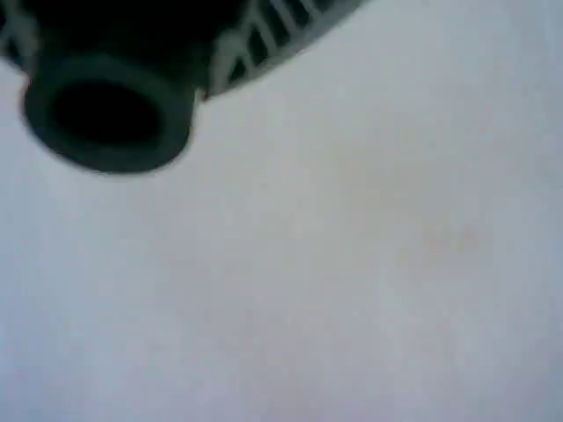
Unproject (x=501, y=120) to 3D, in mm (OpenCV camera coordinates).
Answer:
(100, -37, 179)

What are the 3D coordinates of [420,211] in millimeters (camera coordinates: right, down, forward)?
(69, 3, 190)

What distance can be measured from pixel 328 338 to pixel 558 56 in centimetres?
16.7

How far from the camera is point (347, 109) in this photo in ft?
0.648

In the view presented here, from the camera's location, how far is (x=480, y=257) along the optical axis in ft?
0.605

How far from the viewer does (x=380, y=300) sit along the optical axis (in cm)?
19.8

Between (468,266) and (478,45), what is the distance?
10.1 cm

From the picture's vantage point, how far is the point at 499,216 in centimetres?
18.1

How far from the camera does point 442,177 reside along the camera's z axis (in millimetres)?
187

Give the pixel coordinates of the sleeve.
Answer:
(109, 109)

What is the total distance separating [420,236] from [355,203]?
34 mm

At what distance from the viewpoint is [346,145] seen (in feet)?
0.652

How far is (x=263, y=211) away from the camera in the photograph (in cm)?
21.3

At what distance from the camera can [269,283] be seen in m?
0.214

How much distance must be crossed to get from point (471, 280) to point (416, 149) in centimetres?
6.6
